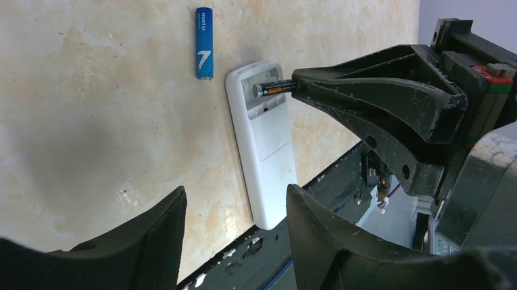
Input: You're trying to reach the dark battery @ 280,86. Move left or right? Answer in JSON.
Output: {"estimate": "right"}
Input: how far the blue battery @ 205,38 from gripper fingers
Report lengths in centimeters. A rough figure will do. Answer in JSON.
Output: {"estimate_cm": 10}
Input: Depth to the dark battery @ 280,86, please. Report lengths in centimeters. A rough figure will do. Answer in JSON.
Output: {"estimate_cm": 21}
